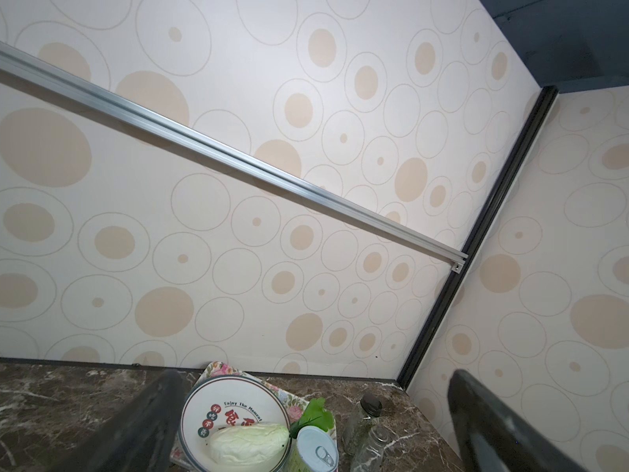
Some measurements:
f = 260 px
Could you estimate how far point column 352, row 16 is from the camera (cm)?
approximately 50.4 cm
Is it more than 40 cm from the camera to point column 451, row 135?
yes
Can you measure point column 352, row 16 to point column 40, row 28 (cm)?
approximately 48.5 cm
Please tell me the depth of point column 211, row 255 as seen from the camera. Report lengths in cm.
approximately 53.9 cm
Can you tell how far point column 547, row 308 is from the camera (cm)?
approximately 65.2 cm
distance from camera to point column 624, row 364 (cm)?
approximately 53.0 cm
